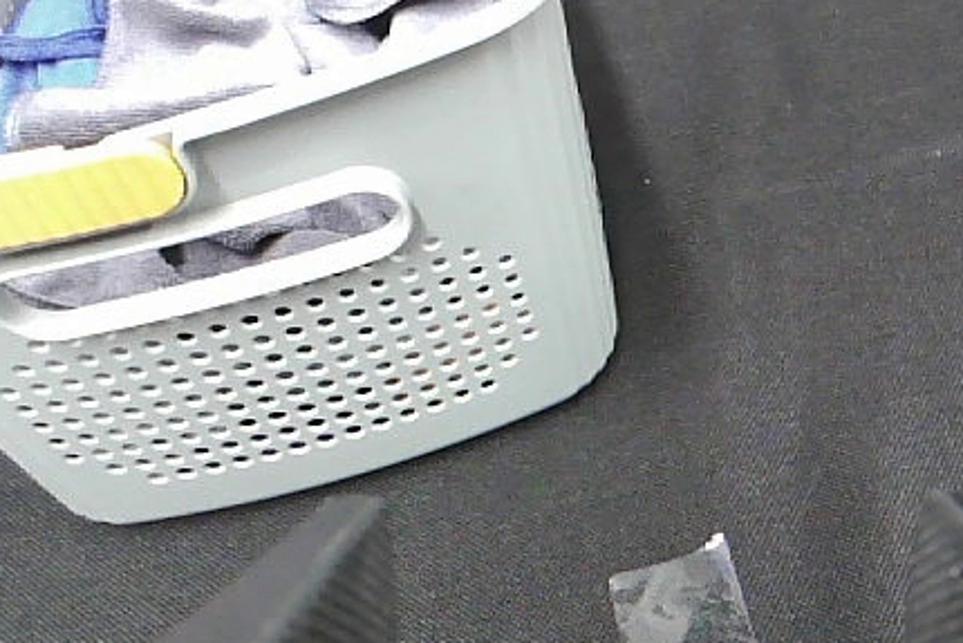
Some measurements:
Query: How far forward along the gripper's axis does the grey perforated basket at (316,355) sit relative to the gripper's fingertips? Measure in millimeters. Answer in a sentence.
Result: It's 236 mm.
Query: Looking at this frame, should the TCP go left to align with the yellow tag at (50,204)?
Result: Yep
Query: How much does the wrist need to advance for the fingertips to be even with the yellow tag at (50,204)? Measure in millimeters. Tell me briefly.
Result: About 179 mm along the axis.
